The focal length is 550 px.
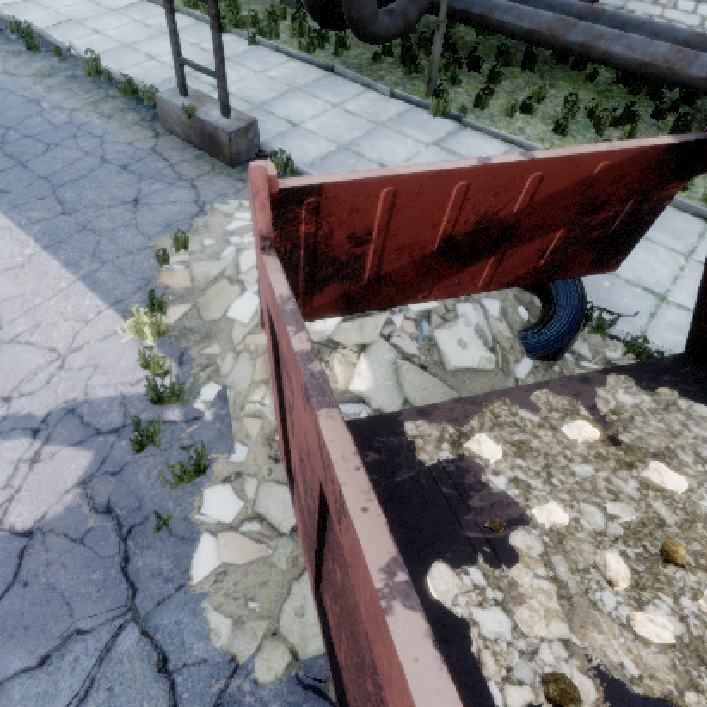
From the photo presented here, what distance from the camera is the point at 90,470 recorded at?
4.87 m

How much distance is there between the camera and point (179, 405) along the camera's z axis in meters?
5.32

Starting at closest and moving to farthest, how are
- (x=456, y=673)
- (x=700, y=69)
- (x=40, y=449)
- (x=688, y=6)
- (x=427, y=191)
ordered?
(x=456, y=673), (x=427, y=191), (x=40, y=449), (x=700, y=69), (x=688, y=6)

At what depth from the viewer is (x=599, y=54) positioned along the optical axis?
8958mm

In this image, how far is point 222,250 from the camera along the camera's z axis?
664cm

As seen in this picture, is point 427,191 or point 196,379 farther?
point 196,379

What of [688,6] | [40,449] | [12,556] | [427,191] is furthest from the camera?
[688,6]

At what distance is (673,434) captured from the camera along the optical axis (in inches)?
134

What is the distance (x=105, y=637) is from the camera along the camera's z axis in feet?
13.4

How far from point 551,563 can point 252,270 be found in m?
4.08

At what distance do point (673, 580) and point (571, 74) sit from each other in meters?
10.8

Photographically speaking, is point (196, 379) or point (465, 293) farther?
point (196, 379)

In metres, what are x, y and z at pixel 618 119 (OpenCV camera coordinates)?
(4.54, -4.04, 9.11)

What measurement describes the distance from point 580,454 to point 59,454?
13.9 feet

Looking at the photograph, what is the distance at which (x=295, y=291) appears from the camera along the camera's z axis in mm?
3766

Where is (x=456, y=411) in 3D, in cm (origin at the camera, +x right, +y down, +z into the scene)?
(67, 35, 369)

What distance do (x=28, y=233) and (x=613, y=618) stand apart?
723cm

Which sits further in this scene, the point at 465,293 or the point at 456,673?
the point at 465,293

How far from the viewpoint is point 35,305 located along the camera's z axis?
6.00m

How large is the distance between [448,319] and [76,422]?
11.7 ft

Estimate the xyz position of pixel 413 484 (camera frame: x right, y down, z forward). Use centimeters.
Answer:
(33, 69, 318)

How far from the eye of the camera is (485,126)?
28.9ft

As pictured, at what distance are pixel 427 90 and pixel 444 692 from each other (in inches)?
402
